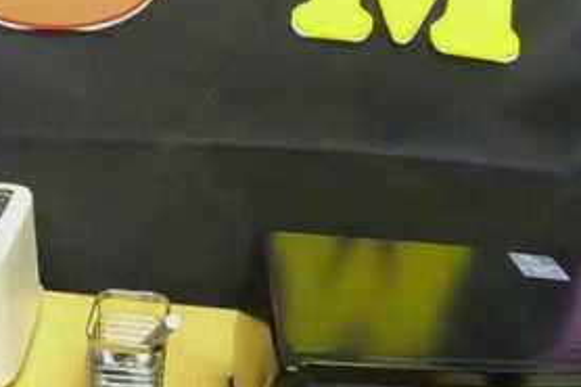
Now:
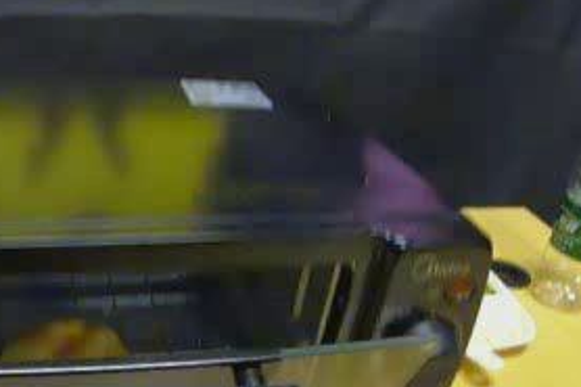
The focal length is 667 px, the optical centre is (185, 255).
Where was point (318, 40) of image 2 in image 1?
[554, 189]
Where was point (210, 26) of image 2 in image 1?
[475, 171]
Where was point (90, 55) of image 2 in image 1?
[391, 185]
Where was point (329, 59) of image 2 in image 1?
[560, 205]
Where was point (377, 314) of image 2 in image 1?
out of view
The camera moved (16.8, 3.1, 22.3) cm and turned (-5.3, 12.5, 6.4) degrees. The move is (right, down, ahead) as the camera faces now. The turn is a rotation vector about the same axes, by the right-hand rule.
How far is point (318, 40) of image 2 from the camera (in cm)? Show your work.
Match in image 1: (554, 189)
Lens distortion: too large to triangulate
Depth by eye ≈ 71.1 cm
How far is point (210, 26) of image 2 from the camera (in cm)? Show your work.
Match in image 1: (475, 171)
Lens distortion: too large to triangulate
Depth by eye ≈ 68.4 cm
